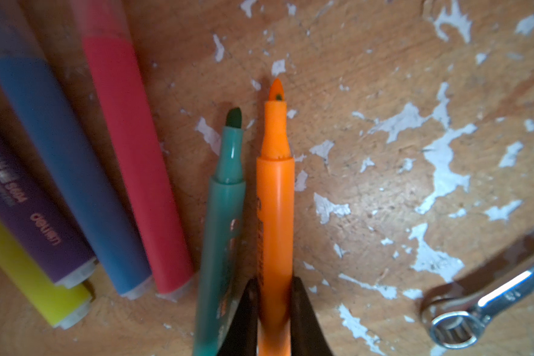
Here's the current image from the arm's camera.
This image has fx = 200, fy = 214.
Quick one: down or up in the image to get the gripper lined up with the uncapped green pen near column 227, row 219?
Up

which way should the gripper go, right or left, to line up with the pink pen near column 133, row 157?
Left

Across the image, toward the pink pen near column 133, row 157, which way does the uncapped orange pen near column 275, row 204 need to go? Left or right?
Left

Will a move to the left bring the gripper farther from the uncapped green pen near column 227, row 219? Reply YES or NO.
NO

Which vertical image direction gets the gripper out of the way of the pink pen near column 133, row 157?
Down

